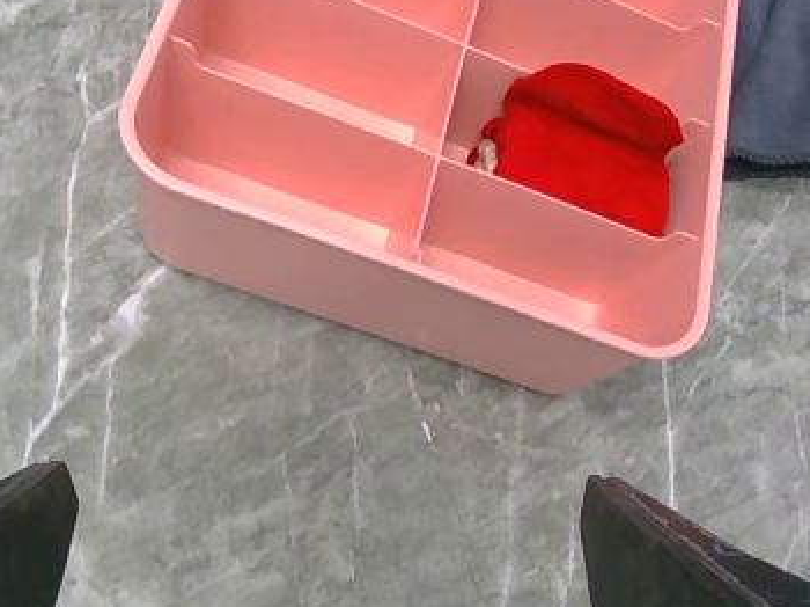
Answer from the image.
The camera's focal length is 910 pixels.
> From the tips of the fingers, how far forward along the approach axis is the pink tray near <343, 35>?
The pink tray near <343, 35> is 29.0 centimeters ahead.
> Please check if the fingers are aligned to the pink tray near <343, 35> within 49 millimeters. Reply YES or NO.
NO
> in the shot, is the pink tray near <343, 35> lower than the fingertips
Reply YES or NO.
NO.
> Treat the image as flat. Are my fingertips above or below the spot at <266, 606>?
In the image, the fingertips are above the spot at <266, 606>.
